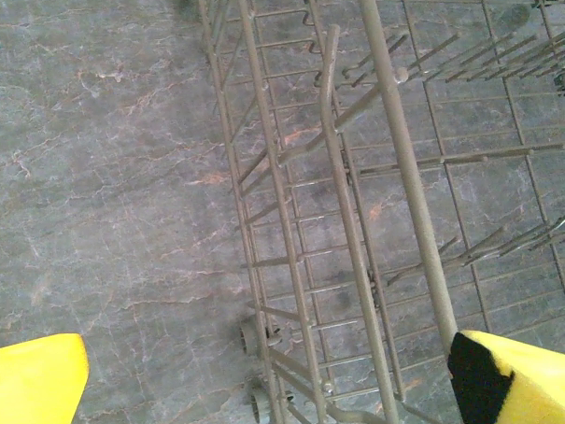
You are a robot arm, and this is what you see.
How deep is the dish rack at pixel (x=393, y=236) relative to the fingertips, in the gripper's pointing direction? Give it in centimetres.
25.9 centimetres.
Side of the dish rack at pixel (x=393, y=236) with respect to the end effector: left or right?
Right.
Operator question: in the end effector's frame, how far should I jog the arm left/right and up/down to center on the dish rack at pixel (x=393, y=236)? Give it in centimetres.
12.9 centimetres right, 11.0 centimetres down.
